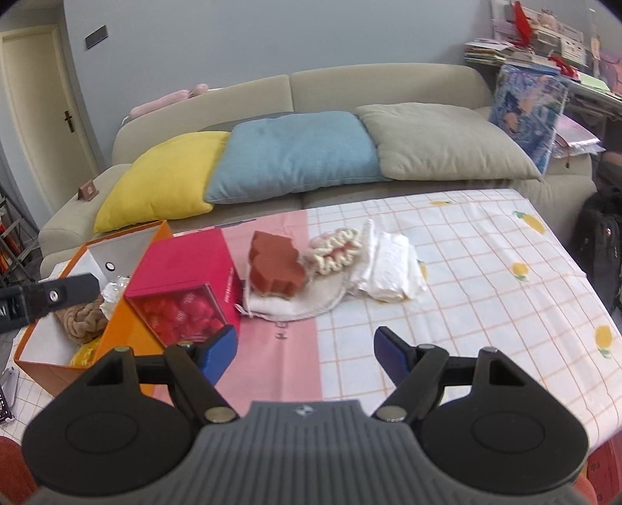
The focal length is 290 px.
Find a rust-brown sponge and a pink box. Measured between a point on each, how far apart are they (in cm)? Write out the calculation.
Rust-brown sponge: at (277, 272), depth ≈ 39.0 cm
Pink box: at (184, 288), depth ≈ 30.1 cm
Gap in the image plane ≈ 9.6 cm
Depth gap = 39.0 - 30.1 = 8.9 cm
Total distance = sqrt(gap in the image plane^2 + depth gap^2) = sqrt(9.6^2 + 8.9^2) = 13.1 cm
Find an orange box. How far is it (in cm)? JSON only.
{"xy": [130, 244], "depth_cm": 46.8}
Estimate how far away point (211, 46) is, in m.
1.09
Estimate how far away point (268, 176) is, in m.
0.62
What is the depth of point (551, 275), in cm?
35.1
